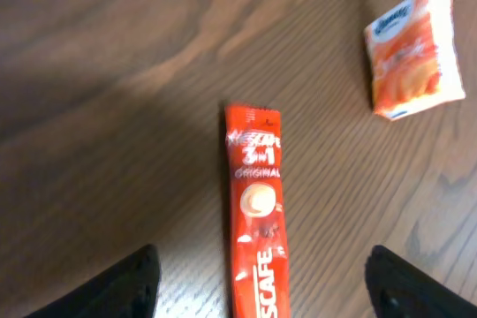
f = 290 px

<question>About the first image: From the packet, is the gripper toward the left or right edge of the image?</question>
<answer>left</answer>
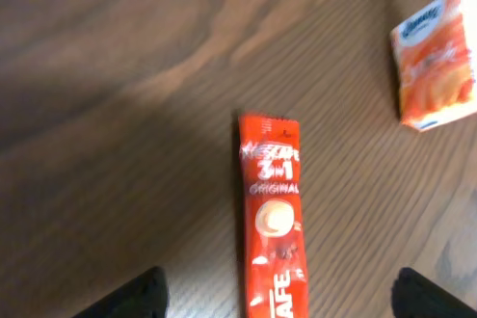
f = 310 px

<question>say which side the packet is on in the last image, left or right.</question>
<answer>right</answer>
